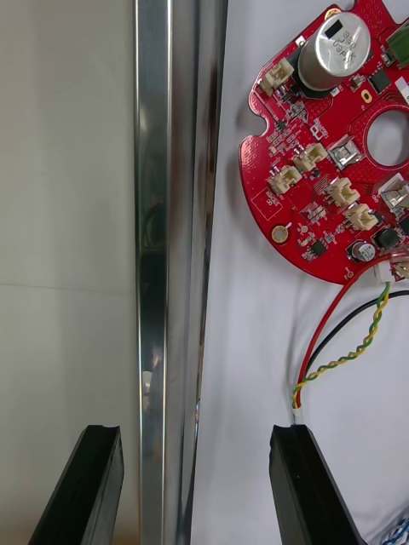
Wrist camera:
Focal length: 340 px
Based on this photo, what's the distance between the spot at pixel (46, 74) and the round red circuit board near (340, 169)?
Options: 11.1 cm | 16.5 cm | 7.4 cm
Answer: 11.1 cm
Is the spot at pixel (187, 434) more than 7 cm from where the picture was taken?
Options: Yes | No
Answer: Yes
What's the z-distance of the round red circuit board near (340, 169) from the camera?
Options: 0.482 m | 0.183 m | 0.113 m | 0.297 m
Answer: 0.113 m
